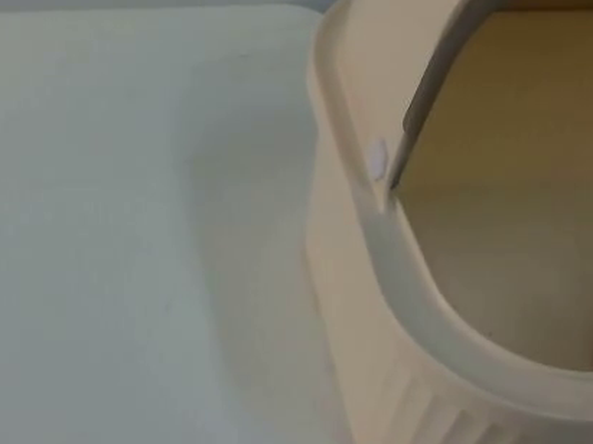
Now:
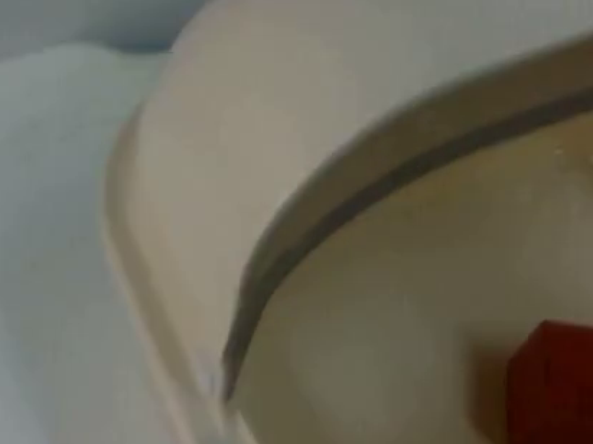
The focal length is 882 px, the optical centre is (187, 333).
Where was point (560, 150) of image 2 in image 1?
out of view
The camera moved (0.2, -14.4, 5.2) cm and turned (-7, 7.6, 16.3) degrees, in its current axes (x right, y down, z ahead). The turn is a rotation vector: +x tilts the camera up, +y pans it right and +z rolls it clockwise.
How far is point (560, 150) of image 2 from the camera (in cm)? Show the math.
In image 1: out of view, so can't triangulate
Depth ≈ 53.7 cm
